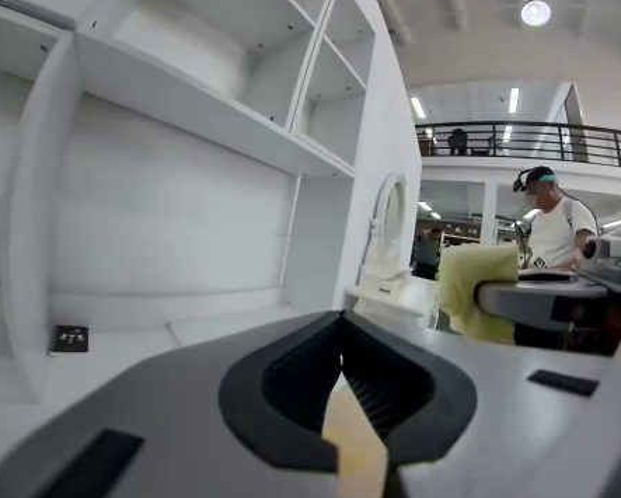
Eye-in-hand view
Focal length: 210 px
Please estimate how far the spot at pixel 447,275 lies from the spot at pixel 386,58. [m] Number only. Answer: 1.736
Please estimate how far the spot at pixel 205,89 lies from the spot at pixel 234,330. [m] Number only. Answer: 0.558
Please estimate how far the spot at pixel 468,176 lies from the spot at pixel 417,24. [m] Number only. Answer: 3.843
